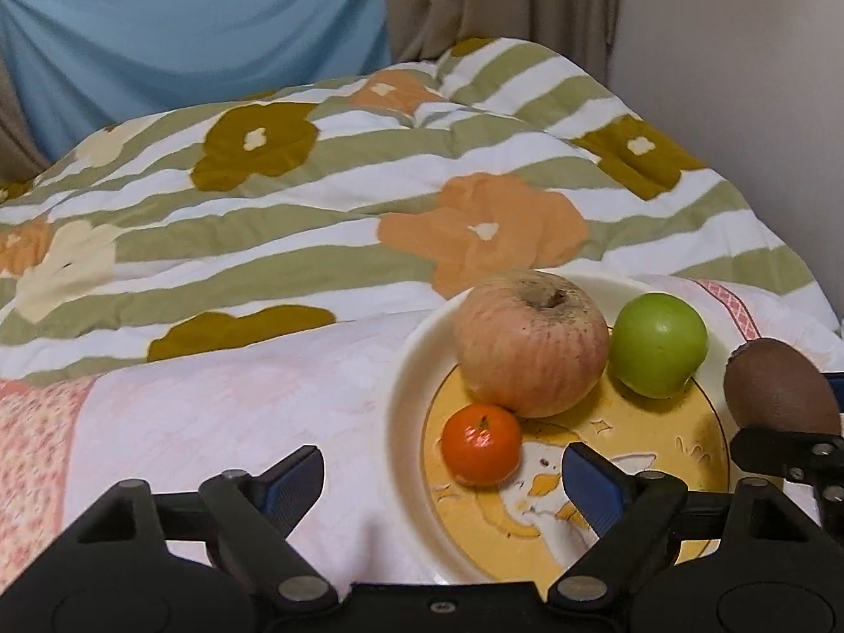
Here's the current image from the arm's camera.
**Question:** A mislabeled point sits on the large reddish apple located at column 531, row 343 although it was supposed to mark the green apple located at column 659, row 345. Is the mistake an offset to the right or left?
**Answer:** left

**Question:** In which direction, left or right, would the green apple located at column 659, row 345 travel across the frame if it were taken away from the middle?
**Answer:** right

